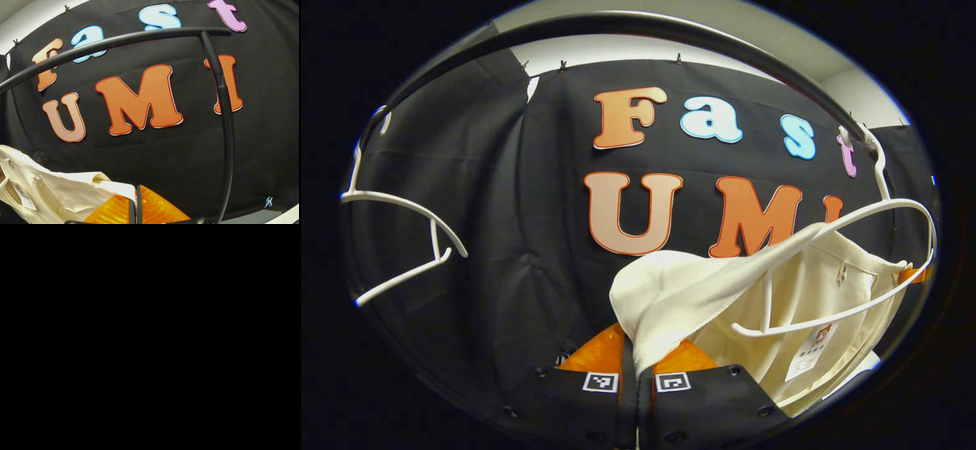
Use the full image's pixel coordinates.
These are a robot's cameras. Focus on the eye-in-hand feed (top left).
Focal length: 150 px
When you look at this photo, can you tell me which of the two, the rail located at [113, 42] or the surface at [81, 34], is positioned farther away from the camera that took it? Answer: the surface at [81, 34]
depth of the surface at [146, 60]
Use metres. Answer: The camera is 0.649 m from the surface at [146, 60].
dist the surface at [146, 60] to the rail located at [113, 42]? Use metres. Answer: About 0.505 m, straight-line.
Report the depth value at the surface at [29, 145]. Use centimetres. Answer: Approximately 76.9 cm.
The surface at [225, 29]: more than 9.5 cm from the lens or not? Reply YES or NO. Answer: YES
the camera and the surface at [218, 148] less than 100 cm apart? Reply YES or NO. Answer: YES
